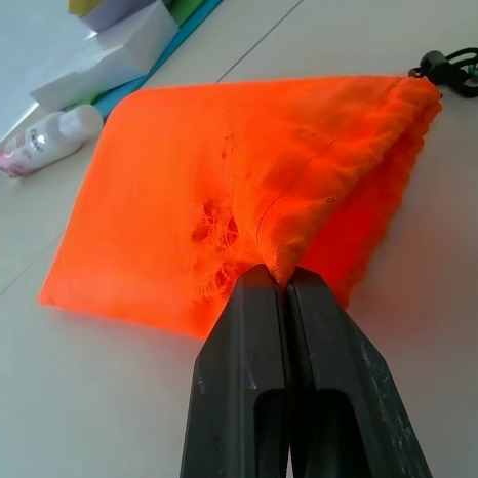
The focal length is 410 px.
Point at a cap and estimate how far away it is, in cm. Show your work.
Location: (81, 123)
Edges: (61, 130), (101, 117)
Apparent size = √((101 - 61)² + (130 - 117)²) = 42 px
True size ≈ 3.8 cm
Distance from the camera = focal length · true size / apparent size = 410 · 3.8 / 42 = 37.1 cm
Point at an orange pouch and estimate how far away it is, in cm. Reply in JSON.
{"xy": [211, 182], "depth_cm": 14.4}
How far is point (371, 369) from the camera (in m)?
0.064
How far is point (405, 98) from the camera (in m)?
0.137
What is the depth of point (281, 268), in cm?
8.7
